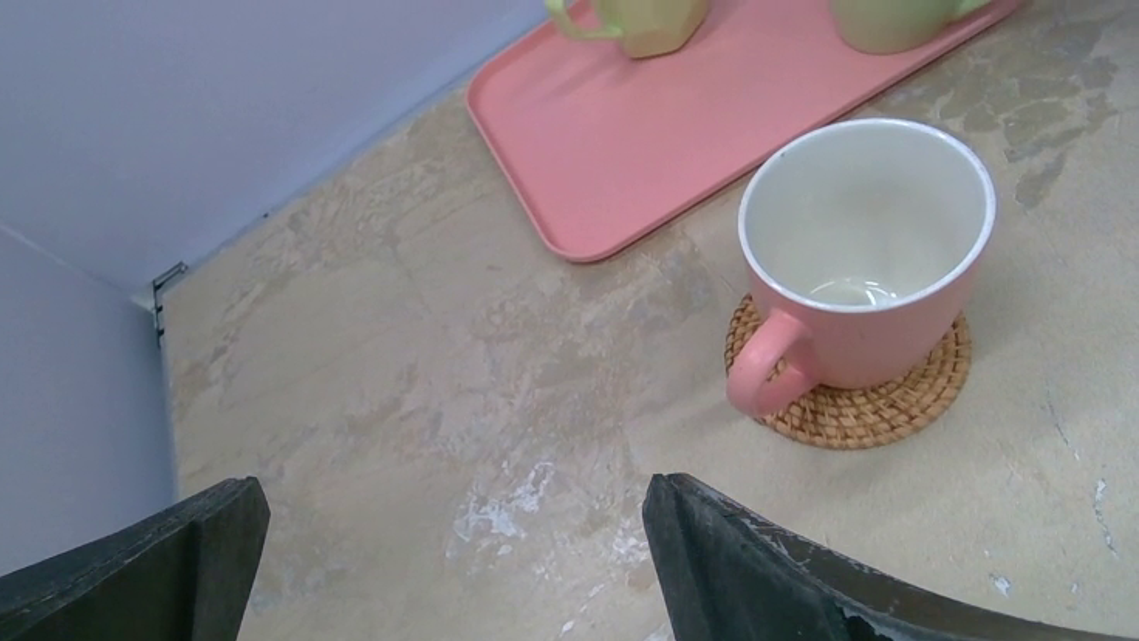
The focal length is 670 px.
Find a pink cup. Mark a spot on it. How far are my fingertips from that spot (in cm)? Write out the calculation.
Where the fingertips would meet: at (457, 490), depth ≈ 14.8 cm
Pink cup: at (867, 209), depth ≈ 28.3 cm
Ahead = object depth - fingertip depth = 28.3 - 14.8 = 13.5 cm
Right of the fingertips ≈ 16.8 cm
Down from the fingertips ≈ -9.7 cm
Total distance = √(ahead² + right² + down²) = √(13.5² + 16.8² + (-9.7)²) = 23.6 cm
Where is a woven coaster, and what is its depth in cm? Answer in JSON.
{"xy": [841, 418], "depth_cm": 31.0}
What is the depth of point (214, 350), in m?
0.533
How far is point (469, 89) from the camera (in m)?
0.509
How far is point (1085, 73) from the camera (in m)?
0.330
